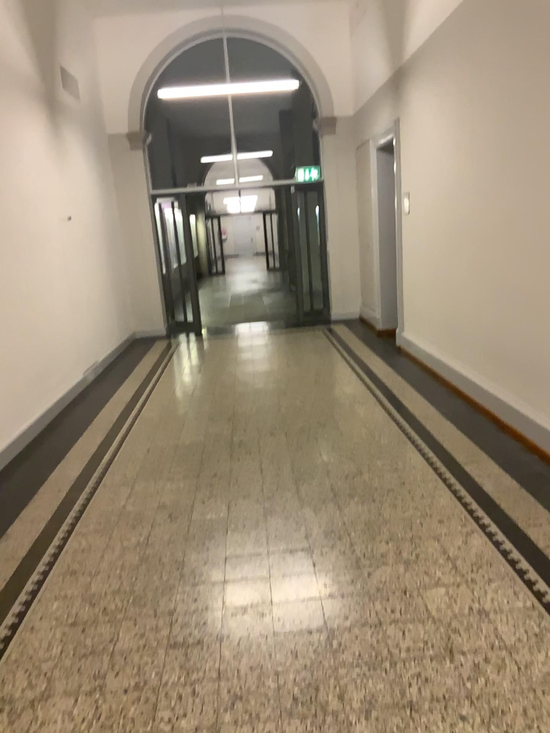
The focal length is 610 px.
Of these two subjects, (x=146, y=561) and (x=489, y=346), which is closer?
(x=146, y=561)

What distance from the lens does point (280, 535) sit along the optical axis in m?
2.97

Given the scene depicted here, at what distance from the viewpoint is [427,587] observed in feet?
8.15

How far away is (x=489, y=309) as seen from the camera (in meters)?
4.41

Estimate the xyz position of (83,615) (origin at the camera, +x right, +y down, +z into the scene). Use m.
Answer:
(-0.77, 1.03, 2.46)

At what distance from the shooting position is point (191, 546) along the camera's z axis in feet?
9.63

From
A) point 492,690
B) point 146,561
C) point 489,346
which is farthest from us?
point 489,346

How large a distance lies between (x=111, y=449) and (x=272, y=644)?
2460 millimetres

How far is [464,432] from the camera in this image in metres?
4.12

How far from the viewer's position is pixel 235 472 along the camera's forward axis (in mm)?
3783

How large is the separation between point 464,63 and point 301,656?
4.21 metres

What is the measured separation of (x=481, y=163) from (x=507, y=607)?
310 cm

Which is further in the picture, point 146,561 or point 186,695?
point 146,561

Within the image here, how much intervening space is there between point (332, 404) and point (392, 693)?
10.3 feet

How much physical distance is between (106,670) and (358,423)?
2707 millimetres

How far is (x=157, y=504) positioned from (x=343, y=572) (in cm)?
125

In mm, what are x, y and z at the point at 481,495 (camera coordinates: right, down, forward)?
(1087, 718, 3211)

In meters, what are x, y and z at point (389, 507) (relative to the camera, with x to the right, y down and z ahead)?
(0.60, 0.77, 3.18)

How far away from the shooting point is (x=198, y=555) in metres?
2.85

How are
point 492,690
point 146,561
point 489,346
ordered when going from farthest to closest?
point 489,346 > point 146,561 > point 492,690

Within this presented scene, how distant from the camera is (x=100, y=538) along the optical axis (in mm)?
3078

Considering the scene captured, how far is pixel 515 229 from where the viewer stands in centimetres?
397
